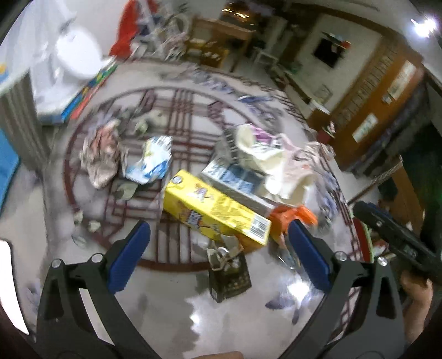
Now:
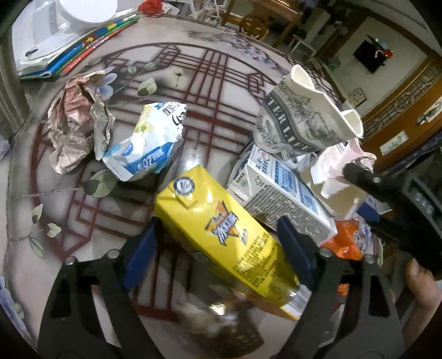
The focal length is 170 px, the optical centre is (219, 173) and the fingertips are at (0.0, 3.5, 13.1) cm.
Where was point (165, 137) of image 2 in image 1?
[162, 157]
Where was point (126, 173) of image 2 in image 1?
[144, 180]
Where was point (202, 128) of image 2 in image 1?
[182, 150]
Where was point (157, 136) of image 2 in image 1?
[158, 157]
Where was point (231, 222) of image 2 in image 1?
[204, 191]
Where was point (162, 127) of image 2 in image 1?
[159, 152]
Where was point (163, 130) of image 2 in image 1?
[161, 154]
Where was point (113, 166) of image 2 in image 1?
[135, 178]
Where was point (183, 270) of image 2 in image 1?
[185, 236]
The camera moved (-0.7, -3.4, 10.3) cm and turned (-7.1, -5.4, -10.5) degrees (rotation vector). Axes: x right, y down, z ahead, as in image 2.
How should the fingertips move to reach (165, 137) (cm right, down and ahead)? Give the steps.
Same point in image 1: (162, 157)
Lens distortion: small
With the camera's turn undone = (162, 157) rotated by (7.1, 5.4, 10.5) degrees = (184, 127)
Parallax in x = 184 - 165 = 19 px
Pixels from centre = 184 - 219 = -35 px
Depth = (focal length × move right - pixels from centre × move ahead) / parallax = (170 × (-0.7) - (-35) × 10.3) / 19 = (-119 - (-360.5)) / 19 = 241.5 / 19 = 12.7 cm
Right of the camera ≈ -4.2 cm
Down from the camera ≈ -2.9 cm
From the fingertips = (right, down, depth) - fingertips = (-4.2, -2.9, 12.7) - (0.0, 3.5, 13.1) = (-4.2, -6.4, -0.4) cm
Between the fingers? no
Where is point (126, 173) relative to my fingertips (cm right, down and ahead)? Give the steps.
Same point in image 1: (144, 180)
Lens distortion: significant, but it mostly cancels in the depth
With the camera's turn undone = (144, 180) rotated by (7.1, 5.4, 10.5) degrees = (164, 147)
Parallax in x = 164 - 126 = 38 px
Pixels from centre = 164 - 219 = -55 px
Depth = (focal length × move right - pixels from centre × move ahead) / parallax = (170 × (-0.7) - (-55) × 10.3) / 38 = (-119 - (-566.5)) / 38 = 447.5 / 38 = 11.8 cm
Right of the camera ≈ -7.2 cm
Down from the camera ≈ 0.0 cm
From the fingertips = (right, down, depth) - fingertips = (-7.2, 0.0, 11.8) - (0.0, 3.5, 13.1) = (-7.2, -3.5, -1.3) cm
Between the fingers? no
